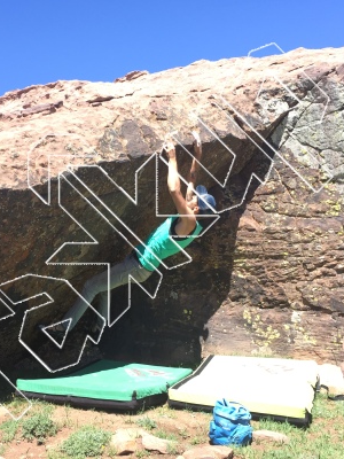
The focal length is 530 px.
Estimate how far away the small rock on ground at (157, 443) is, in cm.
405.1
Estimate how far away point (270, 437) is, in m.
4.305
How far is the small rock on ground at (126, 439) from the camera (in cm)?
410.9
